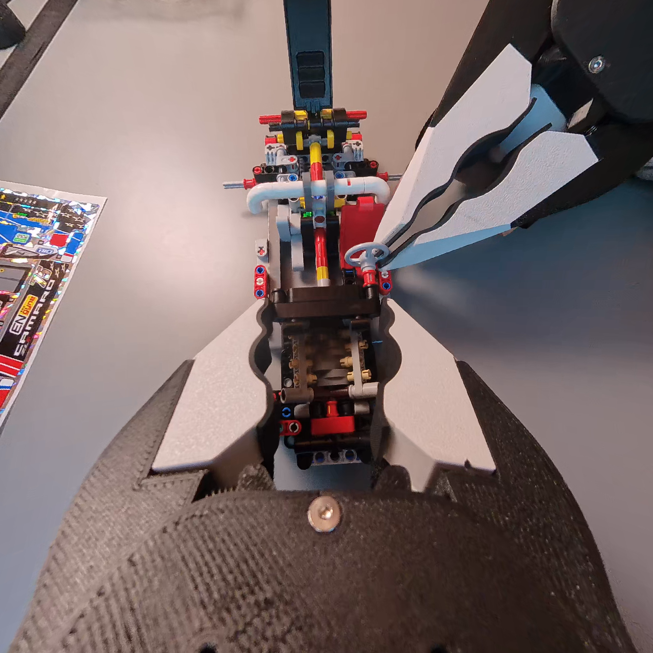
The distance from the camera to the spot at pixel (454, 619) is 39 mm.
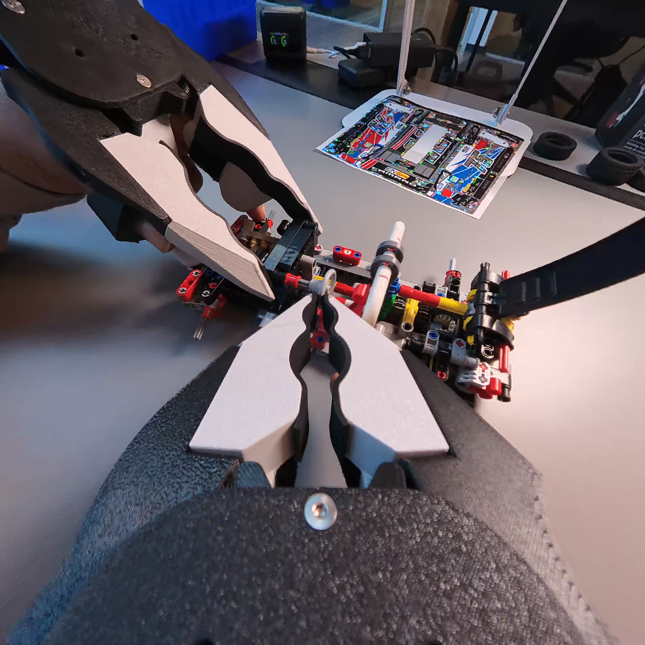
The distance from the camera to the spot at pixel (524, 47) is 2371 mm.
